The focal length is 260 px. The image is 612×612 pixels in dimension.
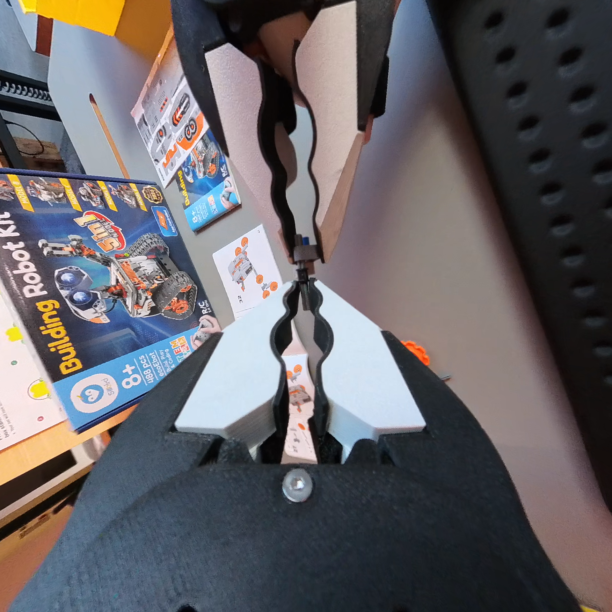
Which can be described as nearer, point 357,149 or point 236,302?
point 357,149

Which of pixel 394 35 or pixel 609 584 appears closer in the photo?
pixel 394 35

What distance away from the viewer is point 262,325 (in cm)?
9.9

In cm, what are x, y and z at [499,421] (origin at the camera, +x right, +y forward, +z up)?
(18.1, 24.0, -10.8)

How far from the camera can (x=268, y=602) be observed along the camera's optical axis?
38 millimetres

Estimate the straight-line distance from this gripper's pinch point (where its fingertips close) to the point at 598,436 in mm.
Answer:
243

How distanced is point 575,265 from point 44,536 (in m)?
8.029

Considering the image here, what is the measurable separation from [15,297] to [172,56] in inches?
14.07

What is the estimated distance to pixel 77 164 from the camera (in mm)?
2217

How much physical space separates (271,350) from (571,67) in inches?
9.00

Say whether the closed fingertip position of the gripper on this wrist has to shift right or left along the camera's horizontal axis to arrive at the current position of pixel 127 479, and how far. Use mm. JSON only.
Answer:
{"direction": "left", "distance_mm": 37}

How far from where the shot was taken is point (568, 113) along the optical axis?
151 millimetres

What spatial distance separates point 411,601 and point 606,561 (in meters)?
0.353

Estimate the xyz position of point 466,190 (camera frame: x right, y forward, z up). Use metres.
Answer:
(0.128, 0.205, 0.092)

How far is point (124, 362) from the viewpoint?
0.343 meters

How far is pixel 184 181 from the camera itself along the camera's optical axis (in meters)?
0.400

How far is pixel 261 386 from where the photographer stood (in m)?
0.075

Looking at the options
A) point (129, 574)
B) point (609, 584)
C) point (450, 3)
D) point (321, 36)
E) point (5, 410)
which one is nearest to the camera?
point (129, 574)

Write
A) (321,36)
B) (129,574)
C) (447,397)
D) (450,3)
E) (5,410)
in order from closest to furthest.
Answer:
1. (129,574)
2. (447,397)
3. (321,36)
4. (450,3)
5. (5,410)

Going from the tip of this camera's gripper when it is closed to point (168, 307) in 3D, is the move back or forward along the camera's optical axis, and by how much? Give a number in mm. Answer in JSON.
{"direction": "forward", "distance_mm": 250}

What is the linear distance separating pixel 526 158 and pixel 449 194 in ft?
0.170

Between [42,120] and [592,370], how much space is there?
12.397 ft

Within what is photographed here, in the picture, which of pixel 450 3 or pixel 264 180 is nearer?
pixel 264 180

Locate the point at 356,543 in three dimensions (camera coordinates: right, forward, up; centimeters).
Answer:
(0.8, 4.3, -4.0)

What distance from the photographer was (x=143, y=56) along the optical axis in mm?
374

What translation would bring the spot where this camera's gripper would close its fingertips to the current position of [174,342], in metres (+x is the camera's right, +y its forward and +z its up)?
(-0.202, 0.243, -0.071)

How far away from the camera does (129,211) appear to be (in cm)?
39.4
